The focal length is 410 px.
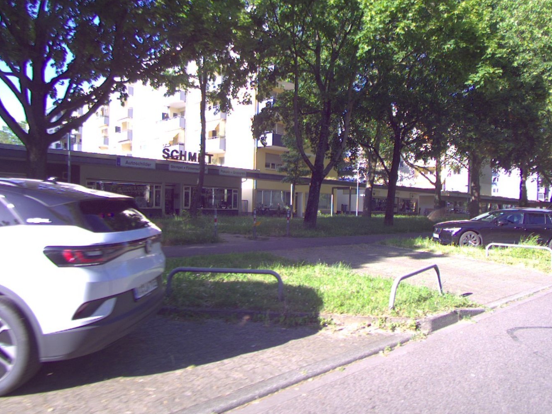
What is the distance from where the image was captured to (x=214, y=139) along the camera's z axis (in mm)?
38645

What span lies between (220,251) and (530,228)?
10429 millimetres

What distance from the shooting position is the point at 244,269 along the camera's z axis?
26.0 feet

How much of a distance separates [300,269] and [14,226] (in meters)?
5.64

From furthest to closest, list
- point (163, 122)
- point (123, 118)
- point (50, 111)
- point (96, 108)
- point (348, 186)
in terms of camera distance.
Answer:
point (123, 118), point (163, 122), point (348, 186), point (96, 108), point (50, 111)

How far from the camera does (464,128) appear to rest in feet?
58.9

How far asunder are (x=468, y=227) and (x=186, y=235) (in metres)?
9.25

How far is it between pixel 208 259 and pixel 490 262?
720 centimetres

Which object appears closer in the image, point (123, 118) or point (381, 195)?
point (381, 195)

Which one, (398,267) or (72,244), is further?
(398,267)

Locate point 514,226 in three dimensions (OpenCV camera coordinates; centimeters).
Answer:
(784, 61, 1382)

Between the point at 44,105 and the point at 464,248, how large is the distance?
503 inches

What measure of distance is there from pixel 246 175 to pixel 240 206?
127 inches

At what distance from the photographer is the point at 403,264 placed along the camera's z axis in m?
9.57

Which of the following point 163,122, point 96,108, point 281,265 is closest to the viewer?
point 281,265

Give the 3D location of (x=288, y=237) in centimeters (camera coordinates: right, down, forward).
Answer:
(40, 99, 1381)

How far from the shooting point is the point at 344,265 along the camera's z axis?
808 centimetres

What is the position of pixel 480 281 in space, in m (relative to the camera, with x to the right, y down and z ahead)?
(4.03, 1.42, 8.26)

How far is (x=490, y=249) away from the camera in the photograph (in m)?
12.7

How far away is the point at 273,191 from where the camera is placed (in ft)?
125

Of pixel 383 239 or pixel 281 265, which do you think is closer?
pixel 281 265

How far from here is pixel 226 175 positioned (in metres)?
30.6

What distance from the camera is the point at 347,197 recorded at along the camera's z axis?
4730cm
